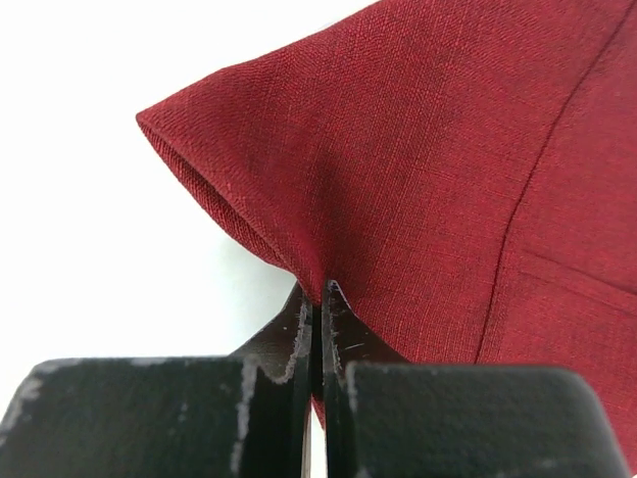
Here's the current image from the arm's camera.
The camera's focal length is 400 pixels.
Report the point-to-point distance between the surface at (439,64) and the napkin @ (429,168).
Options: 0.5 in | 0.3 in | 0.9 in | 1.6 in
1.6 in

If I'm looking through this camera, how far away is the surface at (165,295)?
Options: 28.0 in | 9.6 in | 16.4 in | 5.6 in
5.6 in

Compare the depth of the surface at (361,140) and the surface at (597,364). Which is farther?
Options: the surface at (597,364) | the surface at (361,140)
the surface at (597,364)

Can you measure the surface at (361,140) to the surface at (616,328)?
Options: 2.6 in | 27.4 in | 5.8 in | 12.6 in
5.8 in

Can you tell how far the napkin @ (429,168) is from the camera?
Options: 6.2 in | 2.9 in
6.2 in

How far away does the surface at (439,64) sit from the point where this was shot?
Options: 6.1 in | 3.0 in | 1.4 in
6.1 in

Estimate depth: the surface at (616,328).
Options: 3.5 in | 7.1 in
7.1 in

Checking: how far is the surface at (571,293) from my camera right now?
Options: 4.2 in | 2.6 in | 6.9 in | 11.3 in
6.9 in

